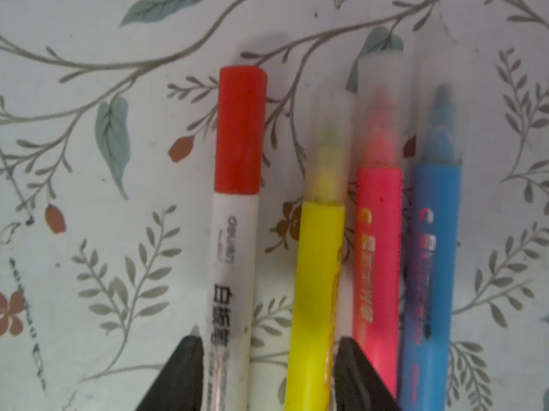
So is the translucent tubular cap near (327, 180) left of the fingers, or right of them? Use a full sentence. For alignment with the translucent tubular cap near (327, 180), the direction of travel is right.
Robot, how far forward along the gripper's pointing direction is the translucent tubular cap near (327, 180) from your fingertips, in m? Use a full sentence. The along-axis distance from the fingertips to the translucent tubular cap near (327, 180) works out to 0.03 metres.
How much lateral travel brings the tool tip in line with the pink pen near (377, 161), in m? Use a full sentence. The side-to-side move that centers the gripper on the pink pen near (377, 161) is 0.04 metres to the right.
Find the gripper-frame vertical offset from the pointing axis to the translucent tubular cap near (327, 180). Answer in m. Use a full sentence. The TCP, moving up or down in the tool frame to center on the translucent tubular cap near (327, 180), needs to go 0.03 metres up.
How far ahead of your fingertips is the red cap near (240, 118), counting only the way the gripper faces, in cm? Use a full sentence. Looking down the gripper's axis, the fingertips are behind the red cap near (240, 118) by 4 centimetres.
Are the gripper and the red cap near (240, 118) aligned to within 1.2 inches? no
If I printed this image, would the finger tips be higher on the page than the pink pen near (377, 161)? No.
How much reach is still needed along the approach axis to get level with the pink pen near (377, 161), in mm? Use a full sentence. Counting only the direction the gripper points, the pink pen near (377, 161) is ahead of the jaw tips by 37 millimetres.
